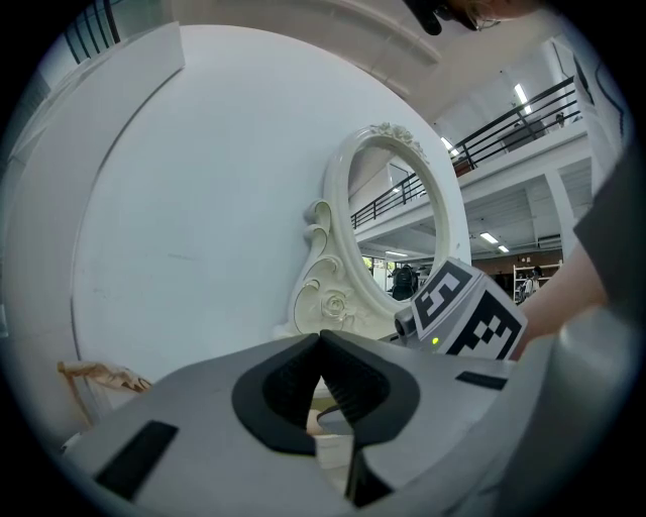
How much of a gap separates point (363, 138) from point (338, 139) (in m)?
0.082

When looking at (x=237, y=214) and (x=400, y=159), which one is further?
(x=400, y=159)

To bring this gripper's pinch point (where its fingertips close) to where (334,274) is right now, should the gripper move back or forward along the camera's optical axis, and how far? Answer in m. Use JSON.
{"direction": "forward", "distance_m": 0.216}

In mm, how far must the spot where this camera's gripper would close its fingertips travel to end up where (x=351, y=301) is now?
238

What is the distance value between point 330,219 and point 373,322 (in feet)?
0.886

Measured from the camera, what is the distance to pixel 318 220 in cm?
33.4

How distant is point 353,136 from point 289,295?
1.580ft

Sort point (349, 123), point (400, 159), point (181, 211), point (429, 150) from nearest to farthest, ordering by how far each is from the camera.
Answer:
point (181, 211) → point (349, 123) → point (400, 159) → point (429, 150)

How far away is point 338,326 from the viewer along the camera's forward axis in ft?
1.021

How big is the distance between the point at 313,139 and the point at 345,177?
16.2 cm

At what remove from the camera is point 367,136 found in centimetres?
40.7

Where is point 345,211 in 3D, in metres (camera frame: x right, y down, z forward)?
(0.058, -0.103, 0.342)

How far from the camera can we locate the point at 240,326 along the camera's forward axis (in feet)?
0.945

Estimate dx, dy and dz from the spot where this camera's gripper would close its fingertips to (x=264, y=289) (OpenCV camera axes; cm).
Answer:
(-12.8, 1.9, 20.2)

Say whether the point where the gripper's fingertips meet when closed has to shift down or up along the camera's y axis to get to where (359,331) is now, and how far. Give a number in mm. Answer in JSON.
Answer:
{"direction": "down", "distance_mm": 127}

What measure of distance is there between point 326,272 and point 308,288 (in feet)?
0.171

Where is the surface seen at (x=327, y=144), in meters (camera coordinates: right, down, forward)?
(0.020, -0.322, 0.384)

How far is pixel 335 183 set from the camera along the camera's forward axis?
0.347m

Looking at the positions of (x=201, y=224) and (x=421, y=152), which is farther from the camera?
(x=421, y=152)

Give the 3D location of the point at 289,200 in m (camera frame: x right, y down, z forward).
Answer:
(-0.074, -0.130, 0.342)

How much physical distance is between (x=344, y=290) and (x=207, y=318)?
1.013ft

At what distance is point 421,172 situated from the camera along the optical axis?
525 mm

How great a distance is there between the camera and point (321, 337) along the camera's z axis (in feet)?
0.321

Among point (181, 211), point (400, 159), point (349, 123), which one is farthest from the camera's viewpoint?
point (400, 159)

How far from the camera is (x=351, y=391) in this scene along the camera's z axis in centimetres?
6.7

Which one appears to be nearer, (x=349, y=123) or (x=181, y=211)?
(x=181, y=211)

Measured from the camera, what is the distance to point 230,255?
299mm
